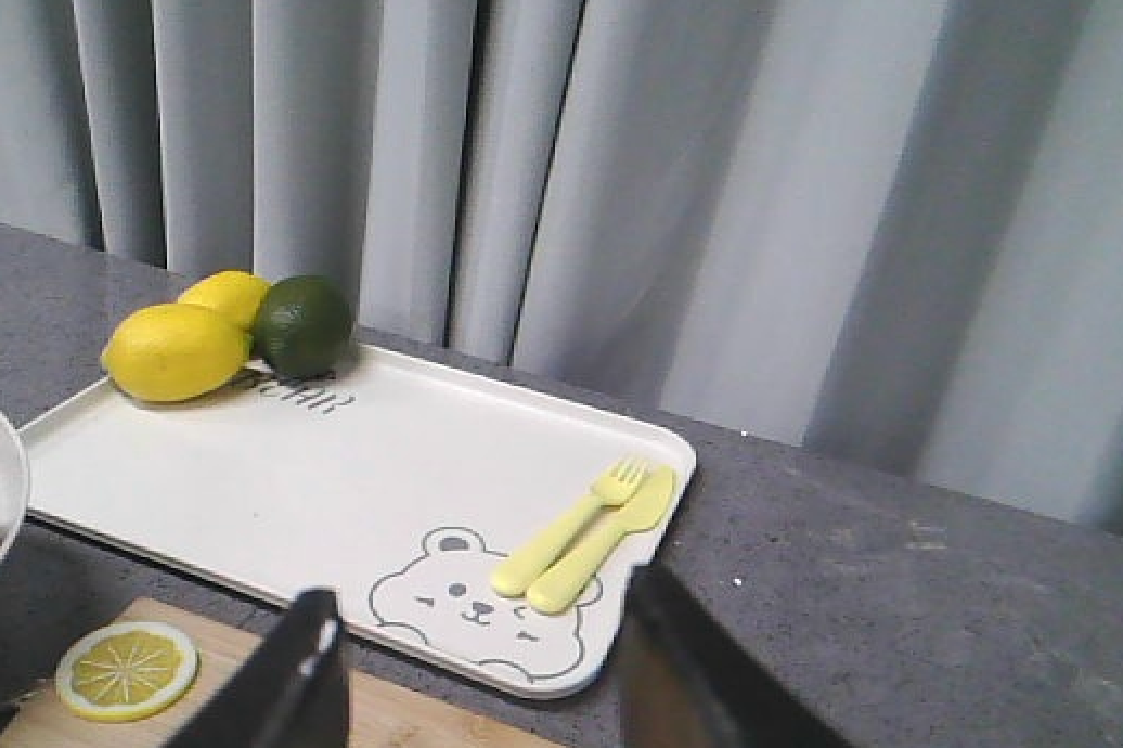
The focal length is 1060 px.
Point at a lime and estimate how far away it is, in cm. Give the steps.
Location: (302, 326)
Edge pixels: (267, 291), (336, 360)
Size in the image = √((336 - 267)² + (360 - 291)²) = 98 px
Actual size ≈ 6.6 cm
Depth = focal length × actual size / size in the image = 1060 × 6.6 / 98 = 71.4 cm
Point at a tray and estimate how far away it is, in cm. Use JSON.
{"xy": [380, 482], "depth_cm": 64.2}
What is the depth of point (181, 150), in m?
0.860
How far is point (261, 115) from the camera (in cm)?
79.6
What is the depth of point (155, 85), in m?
0.874
